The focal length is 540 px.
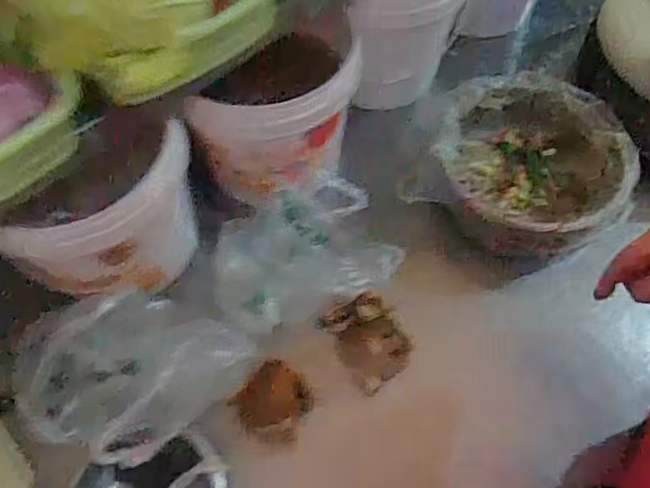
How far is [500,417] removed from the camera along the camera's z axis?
634mm

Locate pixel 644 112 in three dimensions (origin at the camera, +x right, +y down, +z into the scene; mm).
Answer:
(431, -177, 735)

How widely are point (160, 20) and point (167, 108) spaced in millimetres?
226

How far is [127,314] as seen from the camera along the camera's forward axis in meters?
0.620

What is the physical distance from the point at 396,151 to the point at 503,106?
0.181 metres

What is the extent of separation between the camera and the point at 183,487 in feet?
1.873

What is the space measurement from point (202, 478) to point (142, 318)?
18.8 cm

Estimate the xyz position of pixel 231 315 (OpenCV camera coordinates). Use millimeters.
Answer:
(-112, 86, 652)

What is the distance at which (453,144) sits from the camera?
795mm

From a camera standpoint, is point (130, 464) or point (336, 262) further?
point (336, 262)

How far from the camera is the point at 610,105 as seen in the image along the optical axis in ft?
2.482

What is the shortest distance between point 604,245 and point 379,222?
29.6 cm

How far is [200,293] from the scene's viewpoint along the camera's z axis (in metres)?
0.653

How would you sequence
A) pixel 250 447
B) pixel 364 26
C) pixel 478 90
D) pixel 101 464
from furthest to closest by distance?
pixel 478 90
pixel 364 26
pixel 250 447
pixel 101 464

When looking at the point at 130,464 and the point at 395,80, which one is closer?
the point at 130,464

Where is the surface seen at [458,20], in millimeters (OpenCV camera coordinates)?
(183, -307, 747)

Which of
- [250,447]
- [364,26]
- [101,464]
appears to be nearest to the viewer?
[101,464]

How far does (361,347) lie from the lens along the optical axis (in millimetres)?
645

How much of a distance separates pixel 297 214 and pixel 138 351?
0.249m

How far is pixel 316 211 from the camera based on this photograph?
703 millimetres

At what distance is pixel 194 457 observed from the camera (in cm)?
57.7

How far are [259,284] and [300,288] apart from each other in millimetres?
50

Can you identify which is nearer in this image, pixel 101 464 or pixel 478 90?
pixel 101 464
